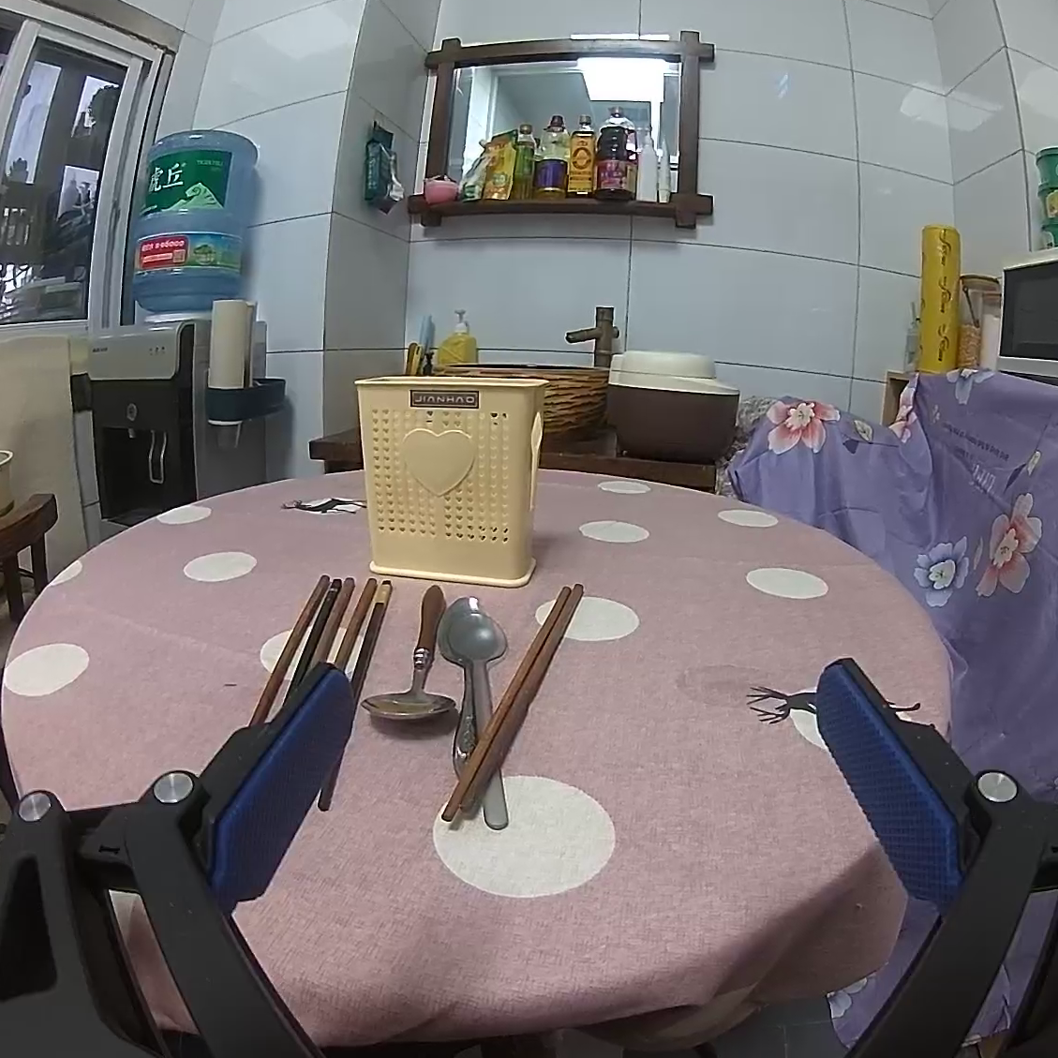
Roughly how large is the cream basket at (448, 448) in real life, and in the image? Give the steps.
True size ≈ 15.7 cm
Edge pixels: (447, 579), (451, 376)
Apparent size = √((451 − 447)² + (579 − 376)²) = 203 px
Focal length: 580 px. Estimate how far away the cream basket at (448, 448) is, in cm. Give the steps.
Distance = focal length × true size ÷ apparent size = 580 × 15.7 ÷ 203 = 44.9 cm
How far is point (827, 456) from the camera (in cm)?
91.3
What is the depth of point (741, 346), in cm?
137.1
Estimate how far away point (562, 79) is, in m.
1.252
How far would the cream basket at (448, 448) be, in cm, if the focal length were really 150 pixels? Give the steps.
Distance = focal length × true size ÷ apparent size = 150 × 15.7 ÷ 203 = 11.6 cm
